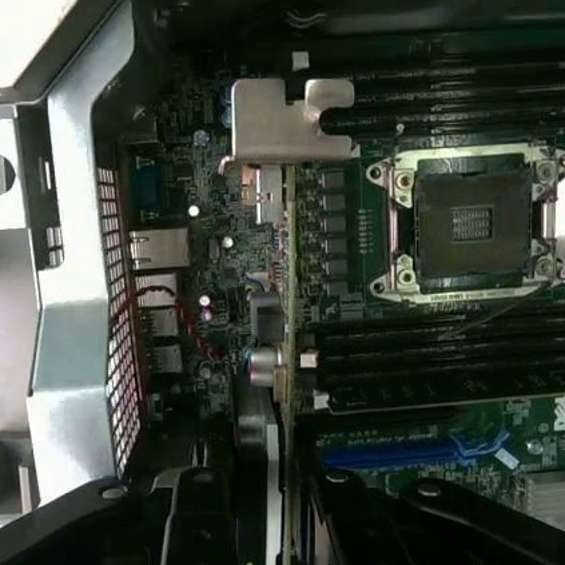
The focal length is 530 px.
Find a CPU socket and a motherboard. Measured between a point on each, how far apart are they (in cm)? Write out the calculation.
CPU socket: at (470, 235), depth ≈ 25.8 cm
Motherboard: at (462, 271), depth ≈ 26.0 cm
Gap in the image plane ≈ 1.8 cm
Depth gap = 26.0 − 25.8 = 0.2 cm
Total distance = √(gap in the image plane² + depth gap²) = √(1.8² + 0.2²) = 1.8 cm
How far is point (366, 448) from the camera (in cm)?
27.5
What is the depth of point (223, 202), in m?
0.254
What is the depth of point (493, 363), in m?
0.266
